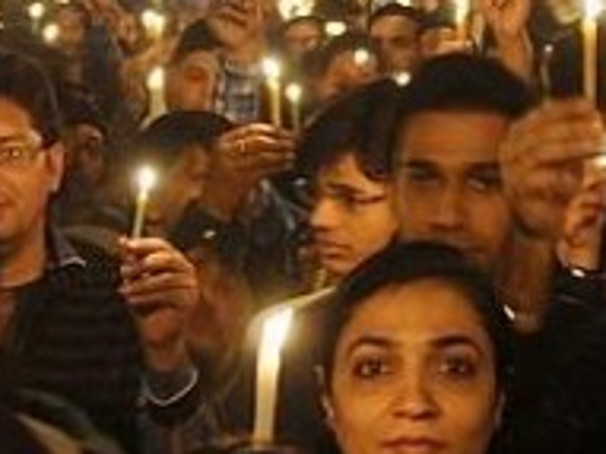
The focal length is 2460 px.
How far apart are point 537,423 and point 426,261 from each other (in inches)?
12.9

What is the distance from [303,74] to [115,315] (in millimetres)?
5375

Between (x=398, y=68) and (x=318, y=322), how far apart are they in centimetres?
626

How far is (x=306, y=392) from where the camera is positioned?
174 inches

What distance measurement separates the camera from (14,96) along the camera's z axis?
19.0 ft

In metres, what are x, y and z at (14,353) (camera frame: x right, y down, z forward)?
(-0.59, 0.26, 5.05)

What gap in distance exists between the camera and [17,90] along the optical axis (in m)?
5.82

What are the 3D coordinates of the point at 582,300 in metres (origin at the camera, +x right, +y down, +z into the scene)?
(0.59, 0.15, 5.17)

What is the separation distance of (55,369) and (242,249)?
5.44 ft

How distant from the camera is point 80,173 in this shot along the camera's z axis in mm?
8191

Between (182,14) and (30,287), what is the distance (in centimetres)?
1347

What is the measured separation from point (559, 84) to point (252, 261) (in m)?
1.82

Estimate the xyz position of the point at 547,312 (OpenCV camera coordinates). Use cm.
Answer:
(49, 17, 495)

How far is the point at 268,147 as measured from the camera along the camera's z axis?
6.67 metres

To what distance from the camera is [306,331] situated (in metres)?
4.52

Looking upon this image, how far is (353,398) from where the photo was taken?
12.7 ft

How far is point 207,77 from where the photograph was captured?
10097mm

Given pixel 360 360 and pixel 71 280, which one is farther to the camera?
pixel 71 280

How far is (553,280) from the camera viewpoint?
5170 millimetres

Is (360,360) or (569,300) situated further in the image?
(569,300)
